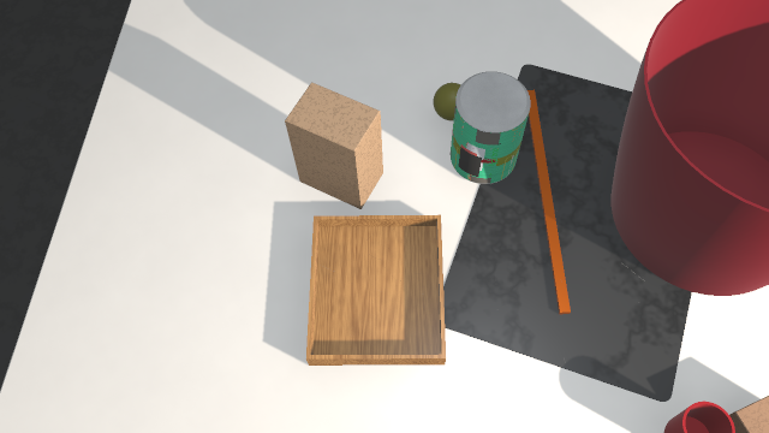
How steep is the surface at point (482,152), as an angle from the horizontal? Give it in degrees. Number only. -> 90
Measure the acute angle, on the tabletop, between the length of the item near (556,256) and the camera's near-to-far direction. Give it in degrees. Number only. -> 0
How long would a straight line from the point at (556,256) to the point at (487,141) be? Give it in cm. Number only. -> 14.3
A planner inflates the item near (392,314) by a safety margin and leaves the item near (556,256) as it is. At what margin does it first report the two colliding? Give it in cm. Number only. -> 11.2
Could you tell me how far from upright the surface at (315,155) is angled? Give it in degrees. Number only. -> 0
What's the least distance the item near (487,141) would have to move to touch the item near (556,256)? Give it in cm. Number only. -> 2.1
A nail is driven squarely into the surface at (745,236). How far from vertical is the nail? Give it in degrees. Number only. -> 85
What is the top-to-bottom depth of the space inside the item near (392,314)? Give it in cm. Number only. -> 1.8
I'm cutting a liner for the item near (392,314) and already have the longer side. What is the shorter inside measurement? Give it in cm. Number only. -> 12.6
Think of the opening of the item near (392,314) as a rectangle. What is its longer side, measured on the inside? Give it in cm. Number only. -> 14.6
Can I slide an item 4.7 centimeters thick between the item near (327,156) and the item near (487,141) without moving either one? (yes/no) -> yes
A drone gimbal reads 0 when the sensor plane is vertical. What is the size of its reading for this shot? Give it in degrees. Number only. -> 63
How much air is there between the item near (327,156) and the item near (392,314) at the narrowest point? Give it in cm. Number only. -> 1.8
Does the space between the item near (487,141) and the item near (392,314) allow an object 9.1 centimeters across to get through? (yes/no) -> no
